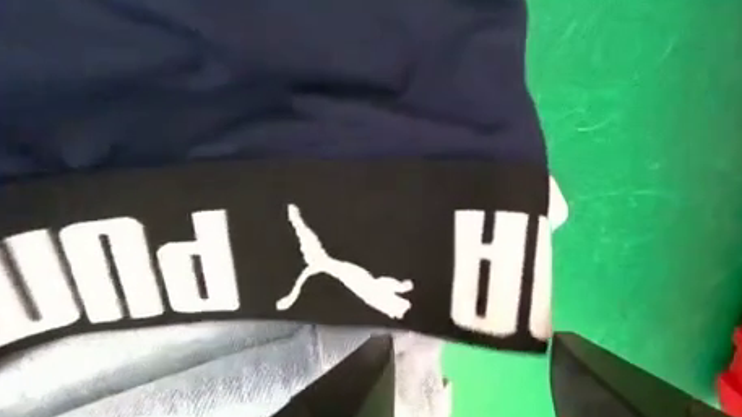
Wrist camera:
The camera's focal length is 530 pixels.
If the image were cropped to keep only x >= width / 2, would the white lettering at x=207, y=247 be cut out?
yes

If the white lettering were dragged vertically to the bottom of the photo, would the bottom-left quarter contain it?
yes

To shove the navy garment at x=67, y=78 toward the middle of the image, which side of it do you press on, right or left?
left

